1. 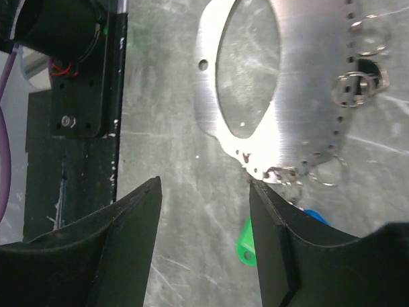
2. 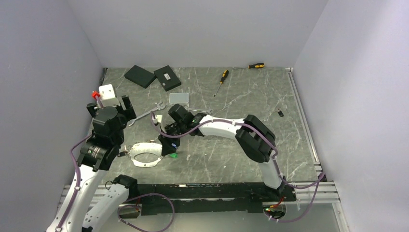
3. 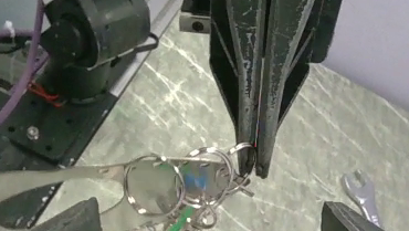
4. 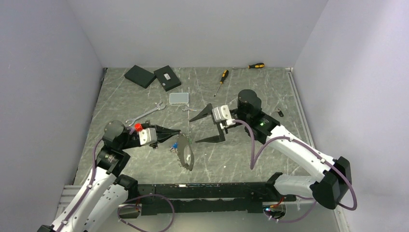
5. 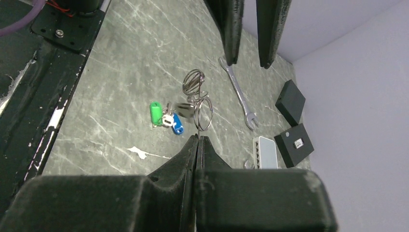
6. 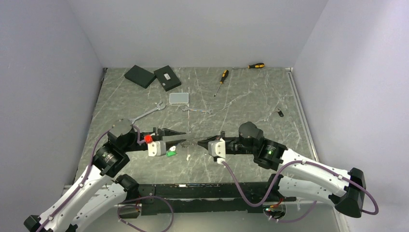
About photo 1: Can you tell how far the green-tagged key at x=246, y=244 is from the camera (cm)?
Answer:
Approximately 20.5 cm.
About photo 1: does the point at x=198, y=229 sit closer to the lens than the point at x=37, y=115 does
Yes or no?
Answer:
Yes.
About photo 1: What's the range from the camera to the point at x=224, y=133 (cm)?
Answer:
Close to 22.2 cm.
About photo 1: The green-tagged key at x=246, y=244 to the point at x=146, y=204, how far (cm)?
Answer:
Roughly 11.1 cm.
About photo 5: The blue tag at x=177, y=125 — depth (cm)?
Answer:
Its depth is about 42.2 cm.
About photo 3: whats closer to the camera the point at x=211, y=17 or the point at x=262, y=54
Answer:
The nearer one is the point at x=262, y=54.
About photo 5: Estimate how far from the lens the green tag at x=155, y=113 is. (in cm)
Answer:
It's 40.2 cm away.
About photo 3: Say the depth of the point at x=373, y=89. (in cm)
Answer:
77.1 cm from the camera.
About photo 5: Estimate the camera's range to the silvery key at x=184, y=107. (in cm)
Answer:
I'd say 44.5 cm.
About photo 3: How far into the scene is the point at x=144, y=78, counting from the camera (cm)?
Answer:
About 59.7 cm from the camera.
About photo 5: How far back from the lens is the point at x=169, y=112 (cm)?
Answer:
Maybe 42.2 cm.
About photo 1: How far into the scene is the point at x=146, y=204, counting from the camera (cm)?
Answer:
Somewhere near 11.7 cm.
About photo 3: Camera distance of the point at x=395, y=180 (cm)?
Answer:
Somewhere near 63.7 cm.
